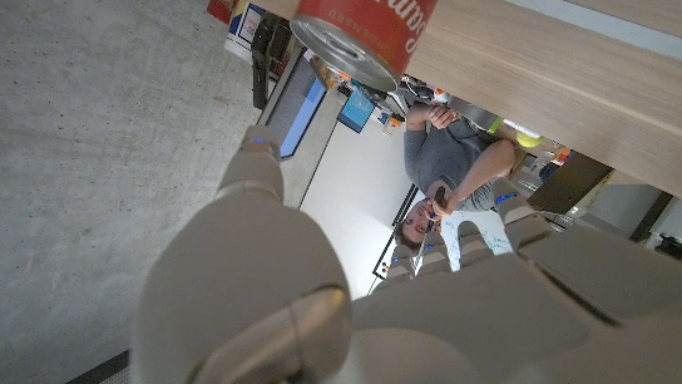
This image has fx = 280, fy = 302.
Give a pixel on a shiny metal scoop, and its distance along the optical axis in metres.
There isn't a shiny metal scoop in this view.

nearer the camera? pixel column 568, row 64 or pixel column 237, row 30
Checking pixel column 568, row 64 against pixel column 237, row 30, the one with less depth is pixel column 568, row 64.

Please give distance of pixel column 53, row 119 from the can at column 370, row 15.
Taking depth into account, pixel column 53, row 119 and the can at column 370, row 15 are 1.069 m apart.

